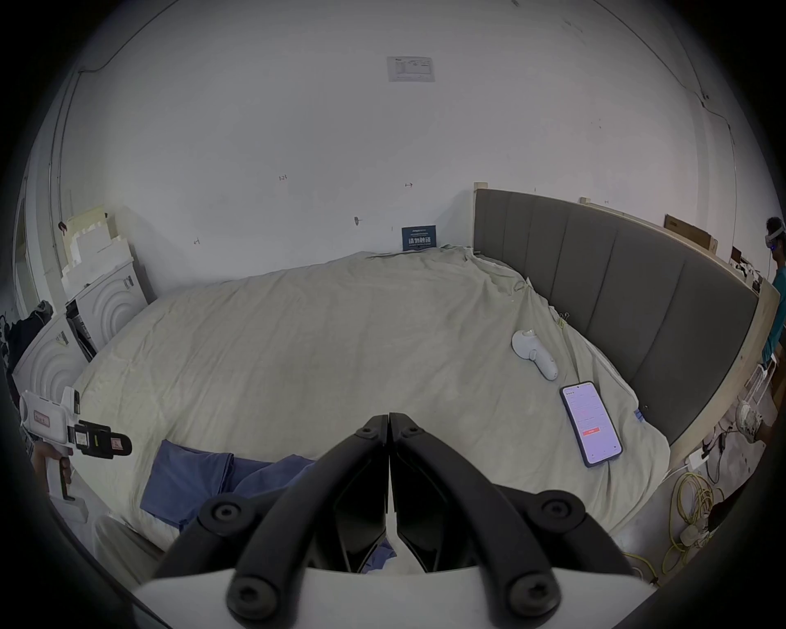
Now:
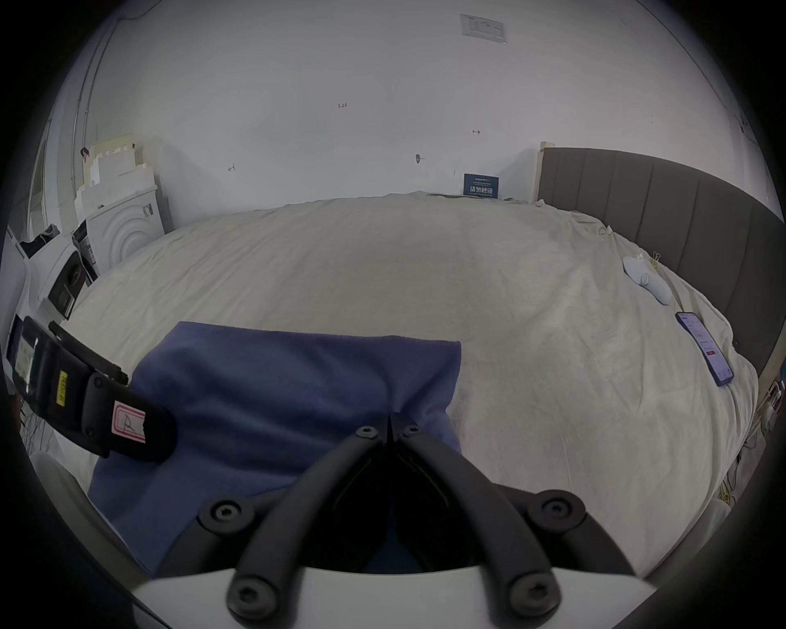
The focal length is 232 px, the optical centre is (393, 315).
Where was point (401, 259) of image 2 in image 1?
[309, 377]
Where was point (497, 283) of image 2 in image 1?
[365, 397]
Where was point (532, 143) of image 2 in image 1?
[466, 184]
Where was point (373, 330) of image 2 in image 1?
[284, 440]
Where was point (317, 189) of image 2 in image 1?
[272, 259]
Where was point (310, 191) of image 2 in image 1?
[266, 261]
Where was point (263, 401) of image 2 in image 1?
[238, 480]
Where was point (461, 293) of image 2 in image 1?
[336, 410]
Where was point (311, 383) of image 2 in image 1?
[254, 474]
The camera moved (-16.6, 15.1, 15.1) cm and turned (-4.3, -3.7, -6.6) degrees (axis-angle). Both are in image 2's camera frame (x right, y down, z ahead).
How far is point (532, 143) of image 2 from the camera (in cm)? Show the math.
Same point in image 1: (466, 184)
Lens distortion: too large to triangulate
Depth ~ 79.5 cm
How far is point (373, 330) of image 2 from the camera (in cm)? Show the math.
Same point in image 1: (284, 440)
Lens distortion: too large to triangulate
Depth ~ 20.2 cm
